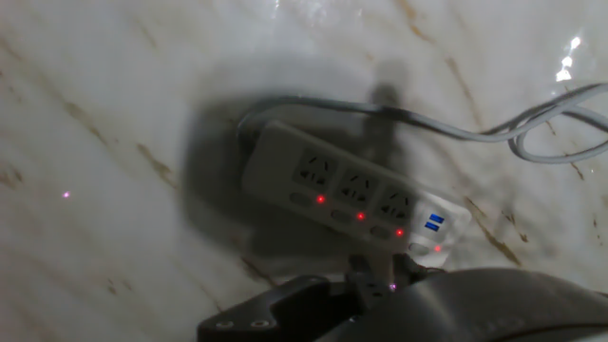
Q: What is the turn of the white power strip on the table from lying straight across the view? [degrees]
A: 24 degrees
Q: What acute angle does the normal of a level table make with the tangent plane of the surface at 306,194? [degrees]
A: 87 degrees
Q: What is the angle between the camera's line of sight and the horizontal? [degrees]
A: 73 degrees
